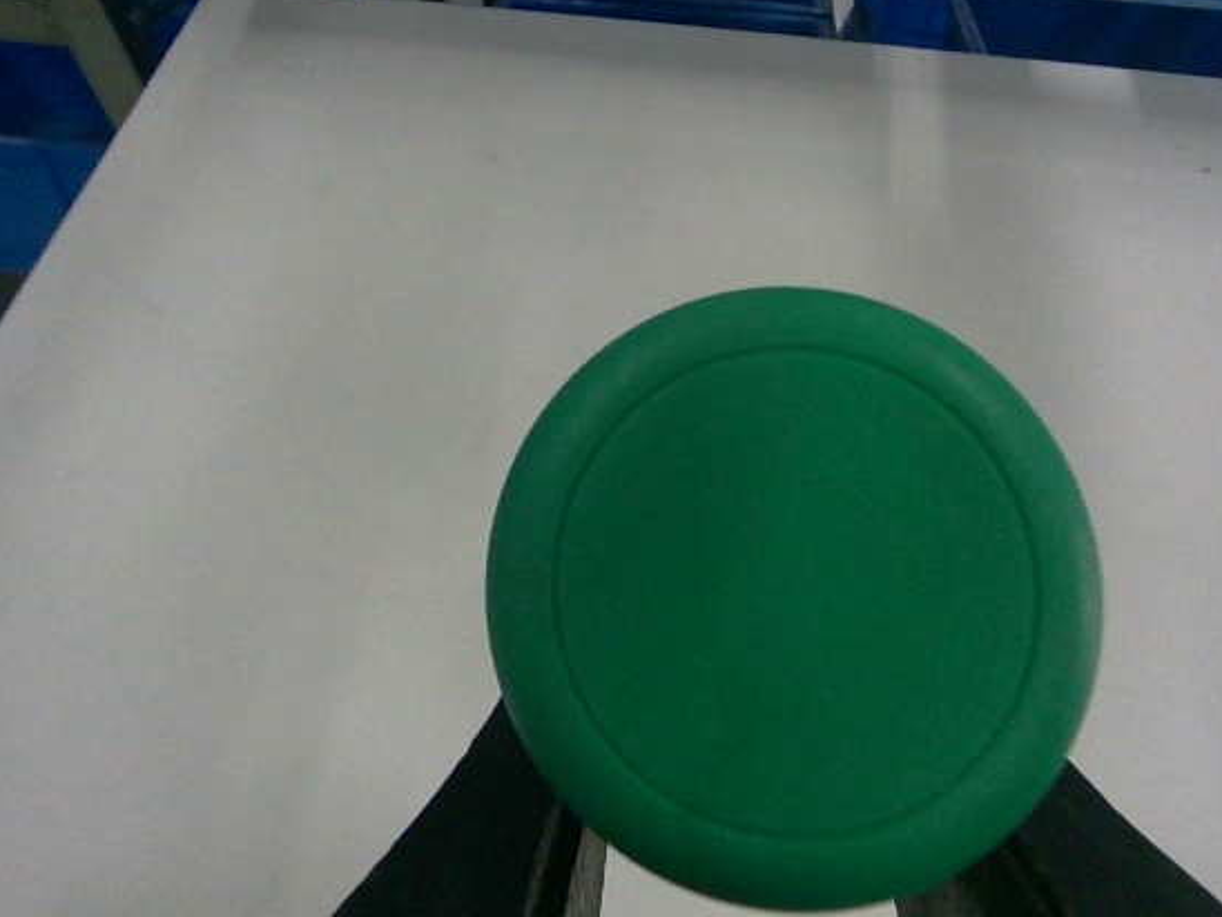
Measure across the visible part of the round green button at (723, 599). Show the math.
True span ≈ 4.3 cm
Edge pixels: (487, 599), (1100, 599)
Span in pixels = 1100 − 487 = 613 px
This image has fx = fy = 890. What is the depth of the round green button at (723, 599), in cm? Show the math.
Distance = focal length × true span ÷ span in pixels = 890 × 4.3 ÷ 613 = 6.2 cm
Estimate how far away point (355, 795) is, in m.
0.24
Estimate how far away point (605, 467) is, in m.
0.06
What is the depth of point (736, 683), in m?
0.06
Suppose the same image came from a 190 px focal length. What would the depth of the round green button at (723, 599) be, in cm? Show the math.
Distance = focal length × true span ÷ span in pixels = 190 × 4.3 ÷ 613 = 1.3 cm
